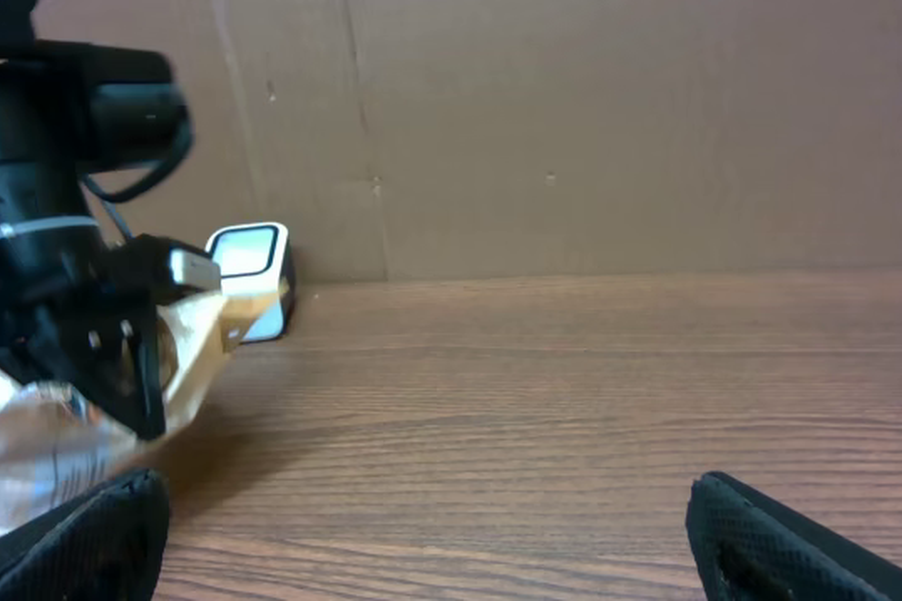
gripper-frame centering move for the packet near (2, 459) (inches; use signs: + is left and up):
+8.2, -4.2
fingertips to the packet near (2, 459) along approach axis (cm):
13.0
